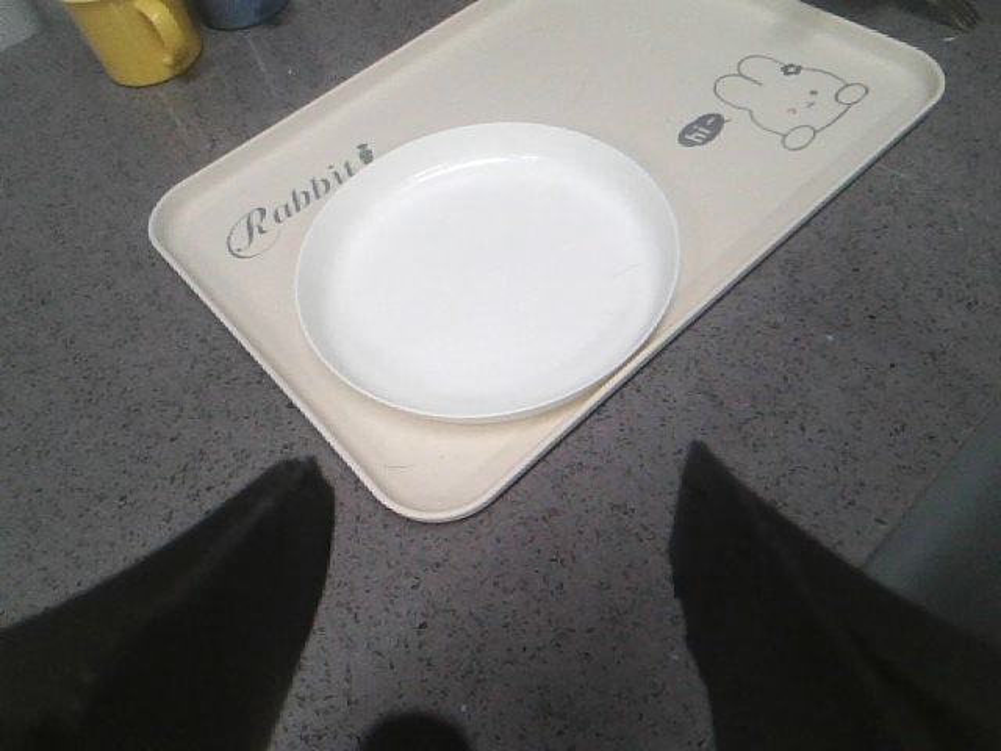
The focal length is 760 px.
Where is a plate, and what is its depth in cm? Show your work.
Pixel: (488, 266)
Edge pixels: (297, 272), (678, 272)
Span in the image = 678 - 297 = 381 px
True span ≈ 18.1 cm
Distance = focal length * true span / span in the image = 760 * 18.1 / 381 = 36.1 cm
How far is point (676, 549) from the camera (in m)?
0.117
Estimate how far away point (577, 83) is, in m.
0.462
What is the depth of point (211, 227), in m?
0.426
